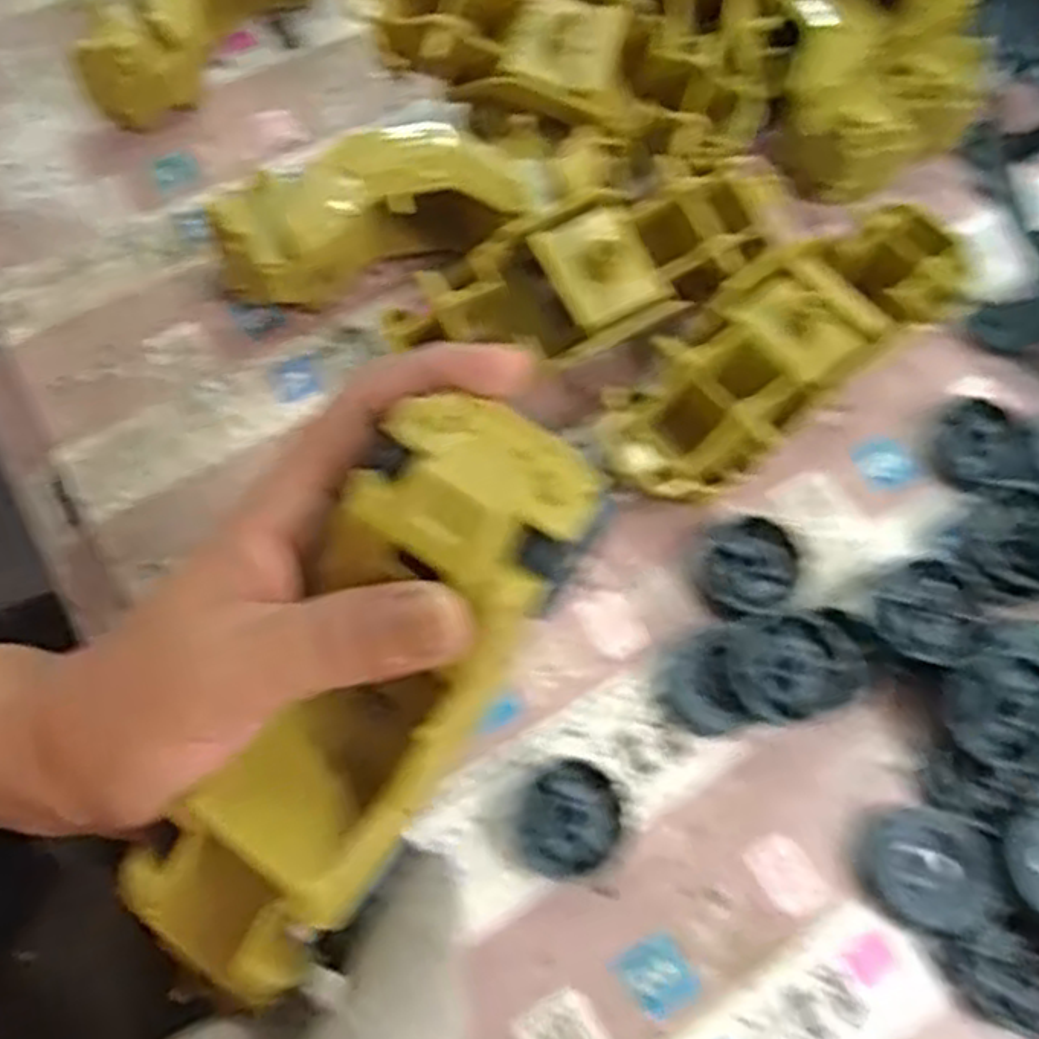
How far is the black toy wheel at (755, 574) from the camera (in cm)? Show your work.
Edge pixels: (694, 567), (803, 567)
Real size ≈ 4.1 cm
Size in pixels = 803 − 694 = 109 px
Focal length ≈ 1050 px
Depth = focal length × real size ÷ size in pixels = 1050 × 4.1 ÷ 109 = 39.5 cm
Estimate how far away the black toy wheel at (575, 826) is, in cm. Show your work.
Edge pixels: (567, 758), (567, 880)
Real size ≈ 4.2 cm
Size in pixels = 880 − 758 = 122 px
Depth = focal length × real size ÷ size in pixels = 1050 × 4.2 ÷ 122 = 36.1 cm
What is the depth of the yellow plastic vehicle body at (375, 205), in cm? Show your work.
Edge pixels: (222, 282), (531, 162)
Real size ≈ 13.8 cm
Size in pixels = √((531 − 222)² + (282 − 162)²) = 331 px
Depth = focal length × real size ÷ size in pixels = 1050 × 13.8 ÷ 331 = 43.8 cm
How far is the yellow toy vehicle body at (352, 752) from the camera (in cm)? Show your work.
Edge pixels: (522, 417), (194, 980)
Real size ≈ 17.0 cm
Size in pixels = √((522 − 194)² + (980 − 417)²) = 652 px
Depth = focal length × real size ÷ size in pixels = 1050 × 17.0 ÷ 652 = 27.4 cm
